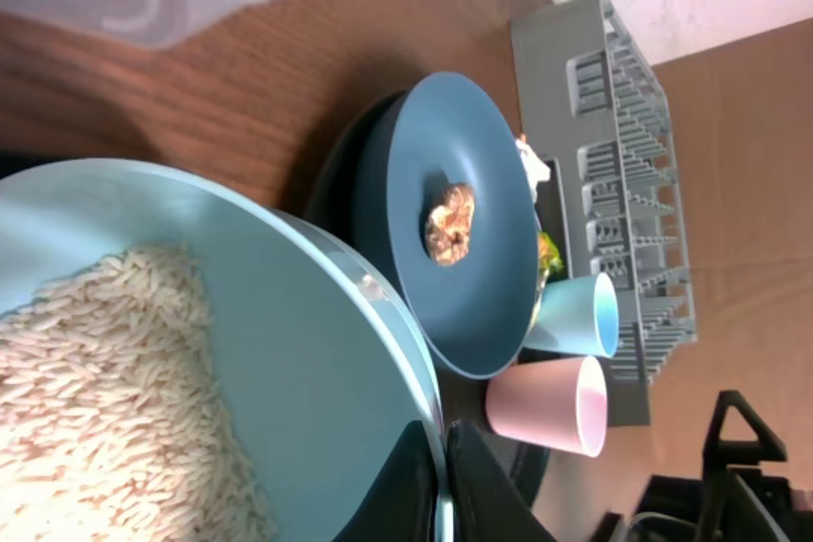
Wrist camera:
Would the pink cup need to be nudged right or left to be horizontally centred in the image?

left

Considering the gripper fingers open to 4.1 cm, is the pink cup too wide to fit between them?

yes

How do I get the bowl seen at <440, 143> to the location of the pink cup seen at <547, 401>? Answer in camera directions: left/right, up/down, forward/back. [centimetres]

8.1 cm to the right, 19.4 cm down and 0.4 cm forward

